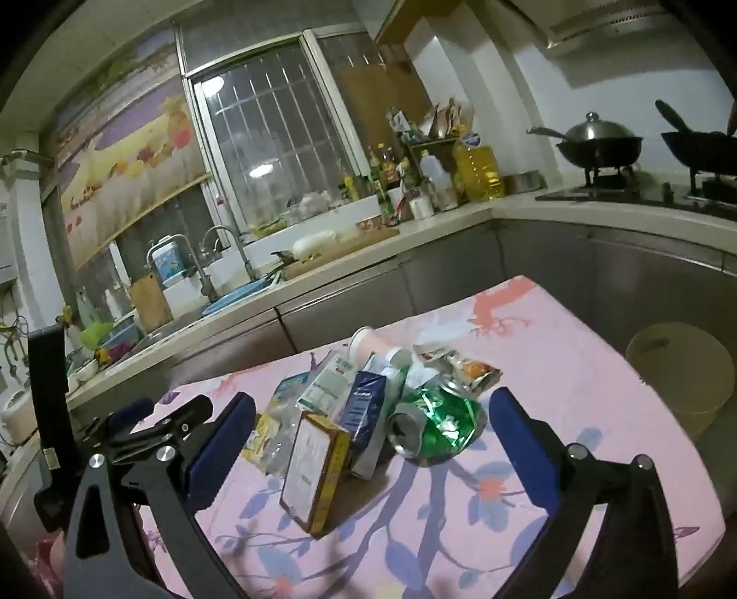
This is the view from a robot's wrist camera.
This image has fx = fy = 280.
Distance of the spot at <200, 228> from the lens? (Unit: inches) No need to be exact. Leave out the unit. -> 45
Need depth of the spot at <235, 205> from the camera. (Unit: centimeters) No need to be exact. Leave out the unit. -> 124
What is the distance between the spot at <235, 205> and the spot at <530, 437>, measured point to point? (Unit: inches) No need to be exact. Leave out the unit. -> 59
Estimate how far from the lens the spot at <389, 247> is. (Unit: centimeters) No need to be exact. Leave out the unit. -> 80
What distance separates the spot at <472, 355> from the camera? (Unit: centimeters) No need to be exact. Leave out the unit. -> 40
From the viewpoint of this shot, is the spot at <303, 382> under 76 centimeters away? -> Yes.
